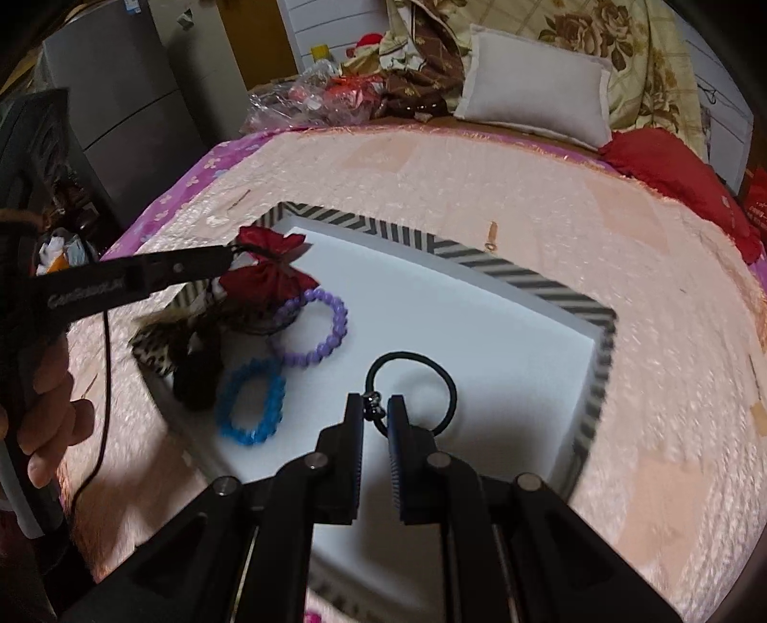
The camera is 17.8 cm above the bed.
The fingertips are 5.3 cm off the bed.
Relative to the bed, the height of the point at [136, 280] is 14.0 cm.
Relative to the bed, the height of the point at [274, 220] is 2.6 cm.
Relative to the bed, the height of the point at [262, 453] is 0.0 cm.
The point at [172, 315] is 4.4 cm above the bed.
